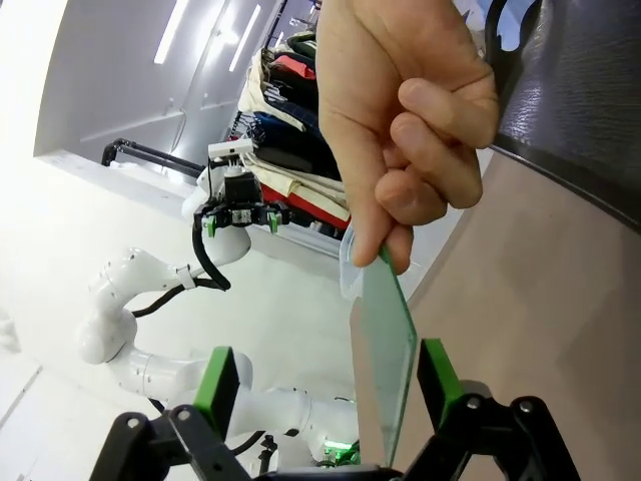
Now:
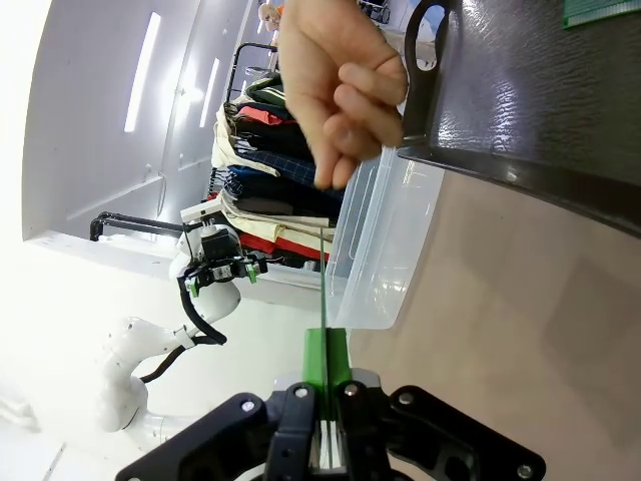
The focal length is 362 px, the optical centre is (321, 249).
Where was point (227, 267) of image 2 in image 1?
[248, 211]
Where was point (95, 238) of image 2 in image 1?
[107, 164]
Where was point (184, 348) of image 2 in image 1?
[184, 288]
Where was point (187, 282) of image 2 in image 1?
[204, 220]
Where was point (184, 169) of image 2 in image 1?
[206, 109]
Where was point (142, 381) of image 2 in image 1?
[134, 315]
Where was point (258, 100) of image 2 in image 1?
[298, 51]
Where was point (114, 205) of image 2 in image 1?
[131, 134]
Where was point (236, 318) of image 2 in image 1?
[239, 266]
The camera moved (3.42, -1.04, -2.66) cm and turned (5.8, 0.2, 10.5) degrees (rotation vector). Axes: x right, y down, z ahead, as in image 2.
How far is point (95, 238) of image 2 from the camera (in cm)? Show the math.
Same point in image 1: (107, 164)
Lens distortion: too large to triangulate
Estimated depth ≈ 193.1 cm
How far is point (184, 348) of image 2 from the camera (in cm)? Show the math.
Same point in image 1: (184, 288)
Lens distortion: too large to triangulate
Estimated depth ≈ 78.9 cm
